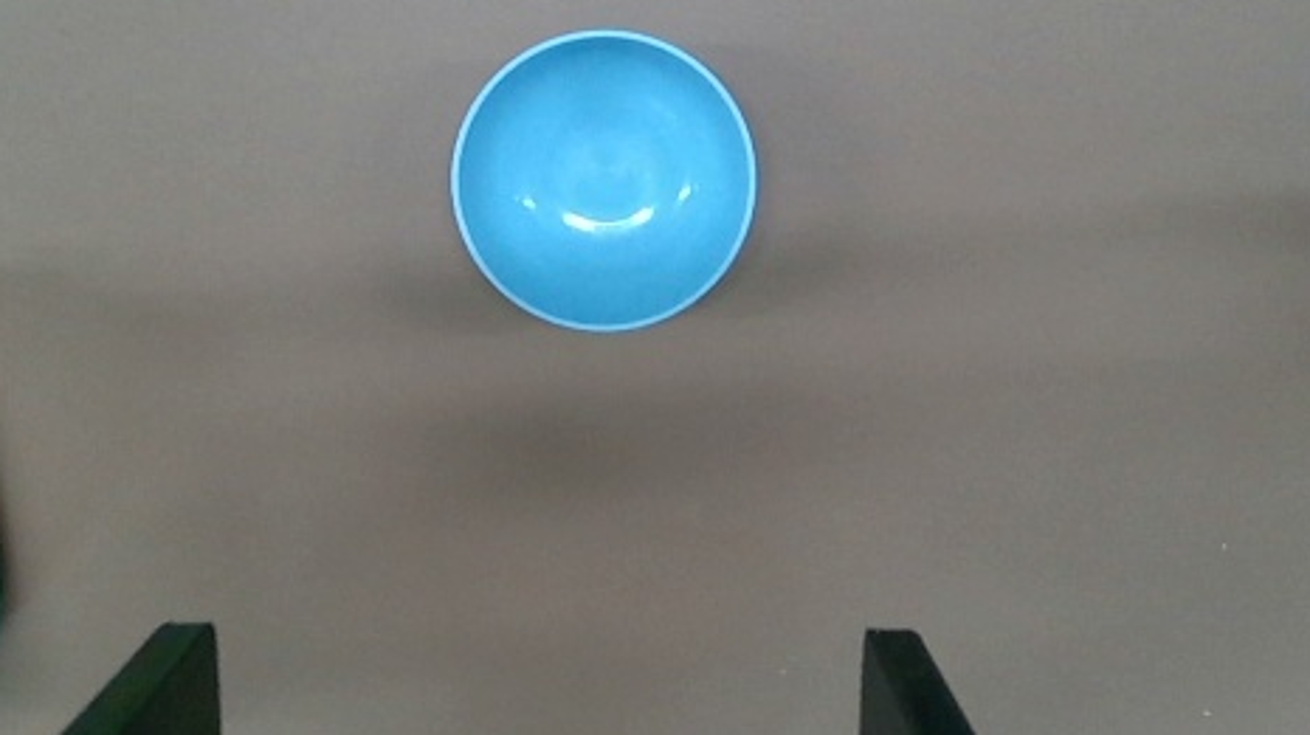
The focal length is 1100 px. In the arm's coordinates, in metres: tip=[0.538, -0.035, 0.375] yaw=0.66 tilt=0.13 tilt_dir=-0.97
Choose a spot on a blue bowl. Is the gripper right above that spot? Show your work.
Blue bowl: pixel (601, 170)
Where the gripper would land: (598, 207)
Offset right in the image: about 0.001 m
Offset up in the image: about 0.018 m
Image right, in the arm's axes = (cos(yaw), sin(yaw)) = (cos(0.66), sin(0.66)) = (0.790, 0.613)
Image up, in the arm's axes = (-sin(yaw), cos(yaw)) = (-0.613, 0.790)
Move = offset right * image right + offset up * image up = 0.001 * (0.790, 0.613) + 0.018 * (-0.613, 0.790) = (-0.010, 0.015) m
New position = tip + move = (0.538, -0.035) + (-0.010, 0.015) = (0.528, -0.020) m
Length of the move = sqrt((-0.010)^2 + 0.015^2) = 0.018 m
Lined up (within 0.02 m)? 0.018 < 0.02, so yes
